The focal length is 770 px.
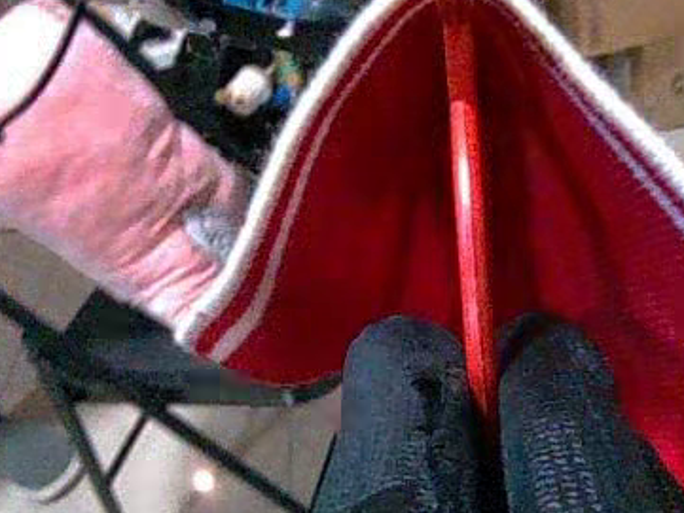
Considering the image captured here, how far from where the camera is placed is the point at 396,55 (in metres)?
0.118

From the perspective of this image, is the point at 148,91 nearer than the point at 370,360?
No

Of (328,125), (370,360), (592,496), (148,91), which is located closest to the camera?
(592,496)

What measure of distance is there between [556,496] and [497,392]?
0.058 feet

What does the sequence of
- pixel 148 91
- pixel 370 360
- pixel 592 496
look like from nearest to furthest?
pixel 592 496 < pixel 370 360 < pixel 148 91

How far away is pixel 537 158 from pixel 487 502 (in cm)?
6.4

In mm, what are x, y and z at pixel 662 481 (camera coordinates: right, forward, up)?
(28, 62, -19)

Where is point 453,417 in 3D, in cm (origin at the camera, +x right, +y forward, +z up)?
(1.1, 7.0, -1.5)

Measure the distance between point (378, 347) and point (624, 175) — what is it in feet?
0.135

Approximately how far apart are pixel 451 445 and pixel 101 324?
88.5 centimetres

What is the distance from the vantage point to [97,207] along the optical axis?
0.802 m

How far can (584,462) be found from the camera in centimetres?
6.2

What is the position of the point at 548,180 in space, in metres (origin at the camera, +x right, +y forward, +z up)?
(0.032, 0.116, 0.012)

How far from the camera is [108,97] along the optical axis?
79.9 cm

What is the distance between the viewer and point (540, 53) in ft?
0.336

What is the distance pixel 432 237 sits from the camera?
145mm

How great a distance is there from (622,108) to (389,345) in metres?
0.043

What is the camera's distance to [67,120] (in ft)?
2.552

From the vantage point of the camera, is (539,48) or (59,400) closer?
(539,48)

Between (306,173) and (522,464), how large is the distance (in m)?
0.068

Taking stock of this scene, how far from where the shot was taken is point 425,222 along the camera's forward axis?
0.469ft

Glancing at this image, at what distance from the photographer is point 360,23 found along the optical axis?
4.48 inches
